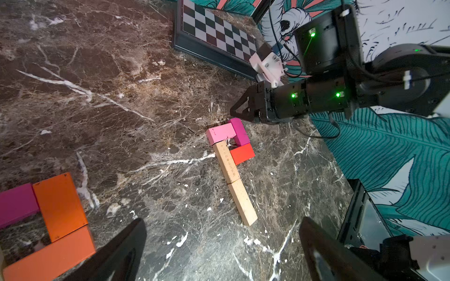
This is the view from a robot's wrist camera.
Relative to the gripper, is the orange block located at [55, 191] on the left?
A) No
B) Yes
B) Yes
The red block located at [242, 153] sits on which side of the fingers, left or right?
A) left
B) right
B) right
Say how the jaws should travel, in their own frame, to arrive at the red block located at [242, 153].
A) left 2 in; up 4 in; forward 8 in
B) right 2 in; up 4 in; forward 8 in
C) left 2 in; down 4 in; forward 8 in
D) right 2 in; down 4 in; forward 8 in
D) right 2 in; down 4 in; forward 8 in
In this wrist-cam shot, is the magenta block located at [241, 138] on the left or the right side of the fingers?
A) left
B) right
B) right
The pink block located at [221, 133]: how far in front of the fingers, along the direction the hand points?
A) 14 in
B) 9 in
B) 9 in
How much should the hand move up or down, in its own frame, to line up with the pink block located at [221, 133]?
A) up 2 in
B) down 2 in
B) down 2 in
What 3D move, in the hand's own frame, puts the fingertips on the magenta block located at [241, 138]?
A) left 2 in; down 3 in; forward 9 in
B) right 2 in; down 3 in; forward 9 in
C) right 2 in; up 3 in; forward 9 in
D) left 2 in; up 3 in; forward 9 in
B) right 2 in; down 3 in; forward 9 in
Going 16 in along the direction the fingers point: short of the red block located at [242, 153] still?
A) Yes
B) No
B) No
